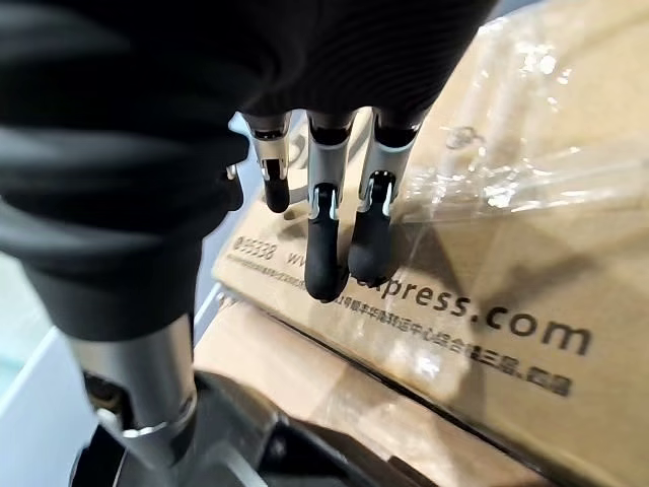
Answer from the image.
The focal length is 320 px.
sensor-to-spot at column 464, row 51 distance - 0.080m
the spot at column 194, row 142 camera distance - 0.048m
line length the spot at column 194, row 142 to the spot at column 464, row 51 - 0.074m
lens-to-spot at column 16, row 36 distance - 0.034m
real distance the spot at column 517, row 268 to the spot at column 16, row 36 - 0.115m
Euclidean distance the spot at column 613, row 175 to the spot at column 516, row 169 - 0.025m
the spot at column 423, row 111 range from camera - 0.100m
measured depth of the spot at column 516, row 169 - 0.109m
